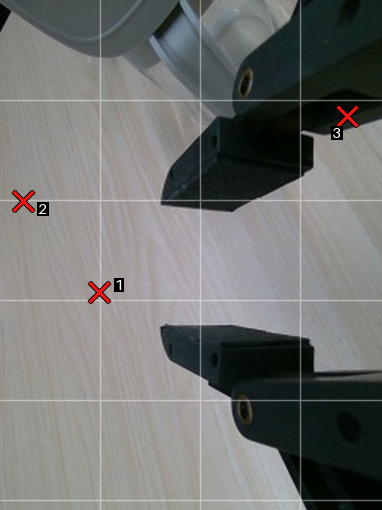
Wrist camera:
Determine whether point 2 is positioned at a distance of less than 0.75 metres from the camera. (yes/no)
Yes
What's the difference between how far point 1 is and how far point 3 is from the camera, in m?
0.228
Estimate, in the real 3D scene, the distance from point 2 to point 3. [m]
0.425
